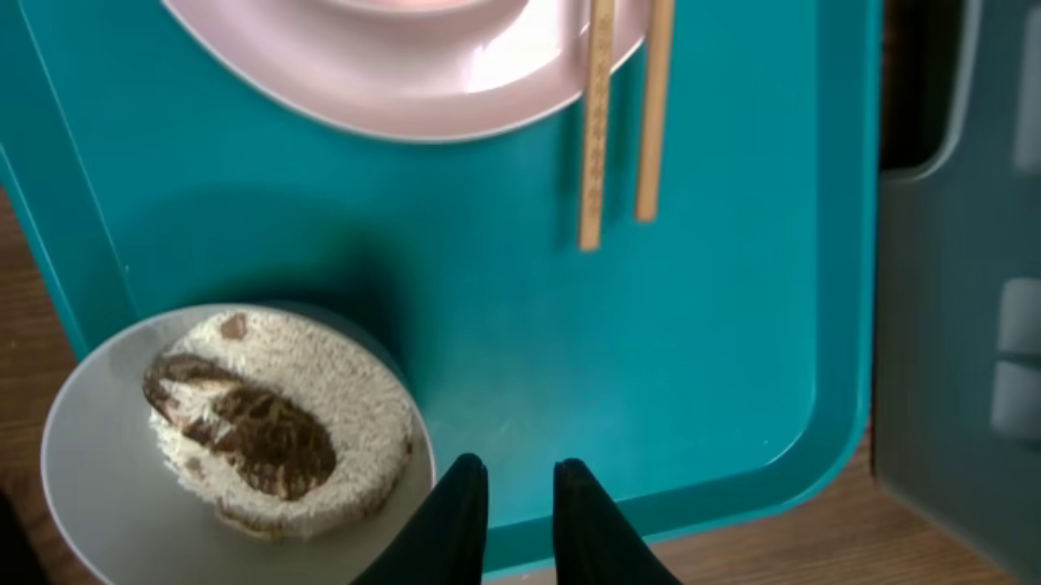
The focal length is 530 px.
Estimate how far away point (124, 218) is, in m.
0.187
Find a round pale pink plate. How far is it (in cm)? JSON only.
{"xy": [464, 73], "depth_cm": 18.2}
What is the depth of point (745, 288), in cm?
22.3
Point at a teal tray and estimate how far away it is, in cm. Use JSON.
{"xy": [659, 356], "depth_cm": 22.6}
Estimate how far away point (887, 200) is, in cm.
21.8
